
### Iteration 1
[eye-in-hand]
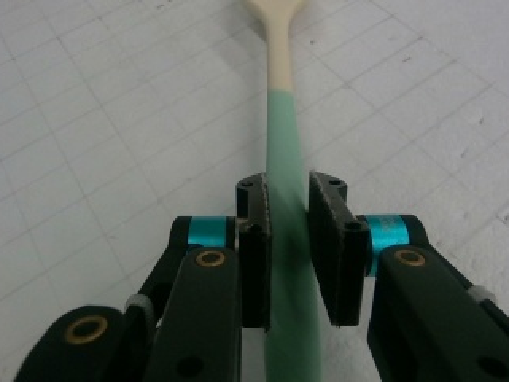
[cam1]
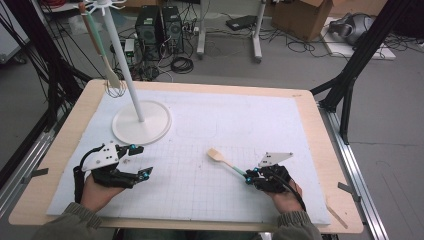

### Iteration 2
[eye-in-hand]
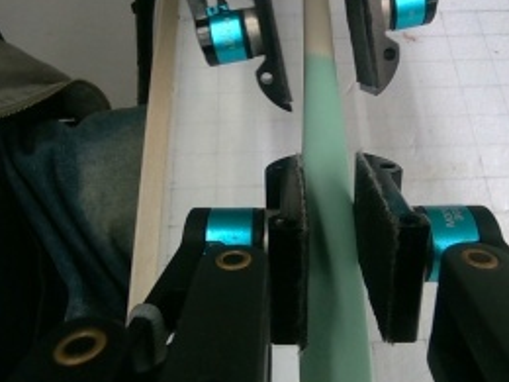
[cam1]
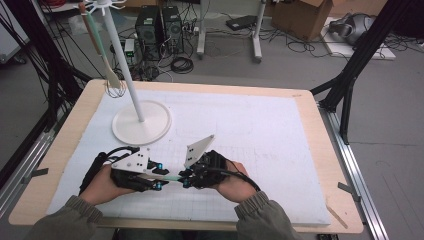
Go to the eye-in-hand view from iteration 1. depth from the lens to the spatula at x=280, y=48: 140 millimetres
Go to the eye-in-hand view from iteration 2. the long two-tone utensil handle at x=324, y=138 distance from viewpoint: 101 millimetres
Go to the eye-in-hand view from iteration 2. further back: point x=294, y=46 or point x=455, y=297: point x=294, y=46
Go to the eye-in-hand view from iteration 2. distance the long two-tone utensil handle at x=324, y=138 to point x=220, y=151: 137 millimetres
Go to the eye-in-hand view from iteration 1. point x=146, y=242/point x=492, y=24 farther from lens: point x=492, y=24
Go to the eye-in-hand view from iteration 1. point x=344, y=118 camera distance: 145 millimetres
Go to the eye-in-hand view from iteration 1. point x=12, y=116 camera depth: 156 millimetres
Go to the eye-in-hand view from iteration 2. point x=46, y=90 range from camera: 352 millimetres
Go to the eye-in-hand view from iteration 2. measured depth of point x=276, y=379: 187 millimetres
